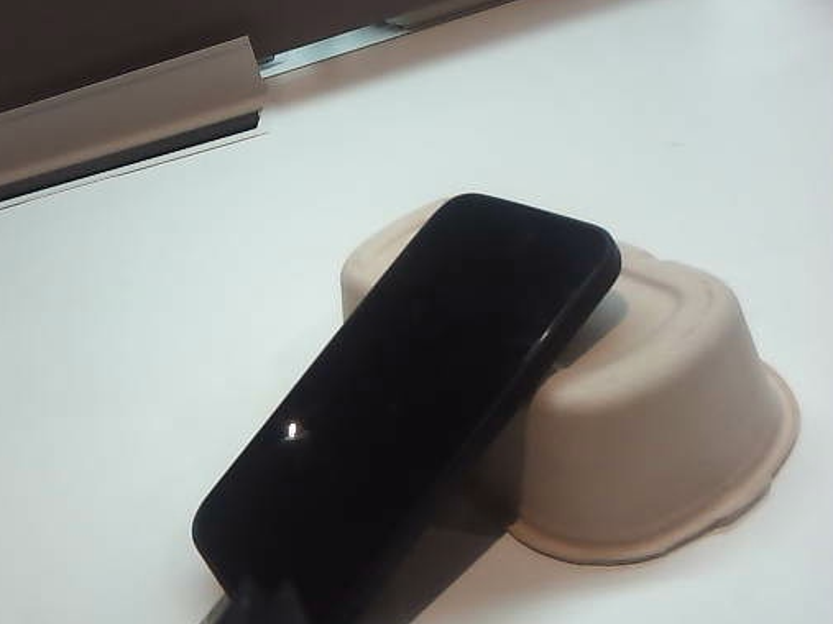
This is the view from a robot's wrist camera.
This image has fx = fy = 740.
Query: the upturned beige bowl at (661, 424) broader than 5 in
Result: No
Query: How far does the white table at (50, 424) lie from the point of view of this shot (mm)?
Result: Around 377 mm
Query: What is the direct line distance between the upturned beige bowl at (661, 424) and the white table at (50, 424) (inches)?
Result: Around 11.3 in
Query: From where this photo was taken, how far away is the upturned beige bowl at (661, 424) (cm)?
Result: Around 21.8 cm
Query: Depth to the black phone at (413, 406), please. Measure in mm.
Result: Around 232 mm
